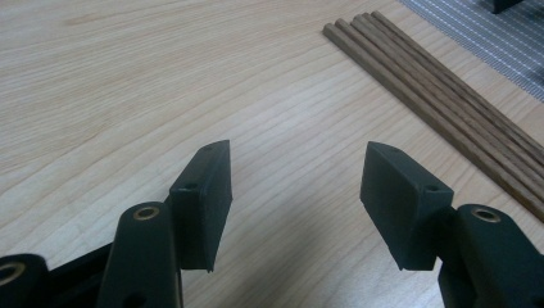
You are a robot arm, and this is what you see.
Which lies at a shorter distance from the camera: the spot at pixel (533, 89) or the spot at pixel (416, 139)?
The spot at pixel (416, 139) is closest.
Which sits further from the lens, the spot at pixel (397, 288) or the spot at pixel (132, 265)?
The spot at pixel (397, 288), it's more distant.
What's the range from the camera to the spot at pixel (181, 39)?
It's roughly 0.18 m from the lens.
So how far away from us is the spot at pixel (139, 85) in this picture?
I'd say 0.15 m.
